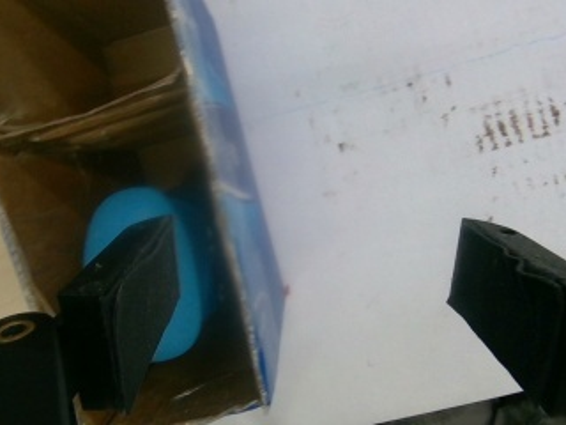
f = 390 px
Tell me by how much the spot at pixel column 264, row 54 is farther from the camera than the spot at pixel column 119, row 140. -> ~64mm.
How far is the spot at pixel column 91, row 160 from where the picture was taken? -> ~249mm.
Estimate the true distance between the spot at pixel column 119, row 140 and the spot at pixel column 504, row 52. -> ~312mm.
What depth does the camera see the spot at pixel column 158, row 388 at? -> ~226mm.
In this image, which is closer: the spot at pixel column 504, row 52 or the spot at pixel column 130, row 115? -> The spot at pixel column 130, row 115.
Measure how far the spot at pixel column 130, row 115 and the spot at pixel column 379, row 45 are from each other. -> ~219mm.
How far from the camera would you say the spot at pixel column 379, row 45 is? -> ~319mm.
